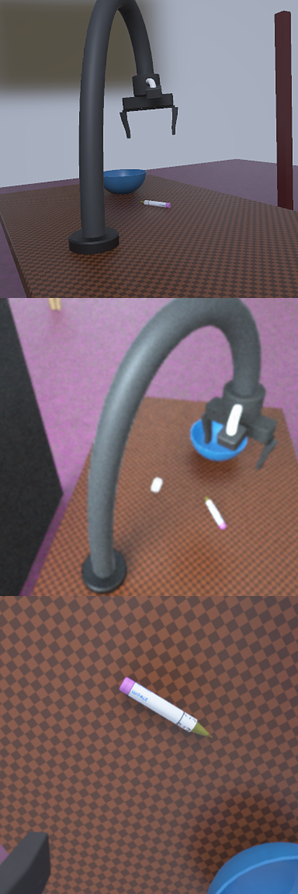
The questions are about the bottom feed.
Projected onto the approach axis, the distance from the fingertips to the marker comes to 163 millimetres.
